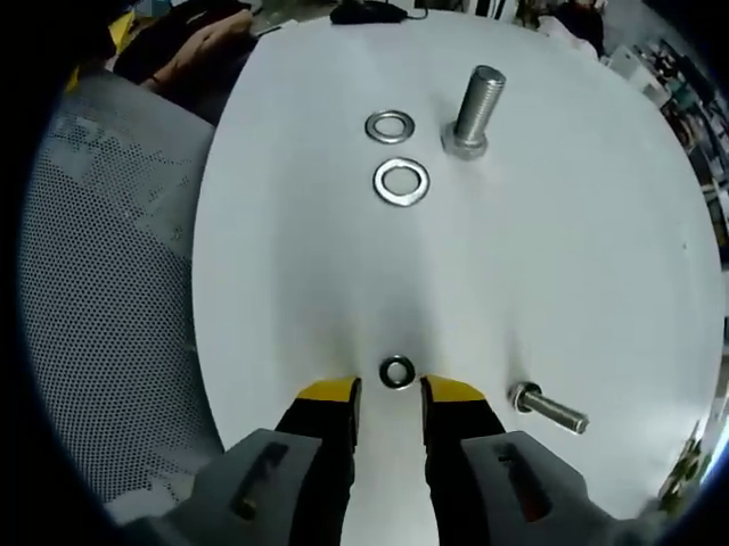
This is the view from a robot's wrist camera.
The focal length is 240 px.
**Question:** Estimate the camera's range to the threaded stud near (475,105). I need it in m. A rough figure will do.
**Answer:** approximately 0.11 metres

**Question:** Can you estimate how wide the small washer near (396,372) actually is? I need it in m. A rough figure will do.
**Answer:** approximately 0.02 metres

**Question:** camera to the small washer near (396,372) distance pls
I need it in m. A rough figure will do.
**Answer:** approximately 0.13 metres

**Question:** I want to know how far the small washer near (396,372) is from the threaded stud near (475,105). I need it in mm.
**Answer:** approximately 160 millimetres

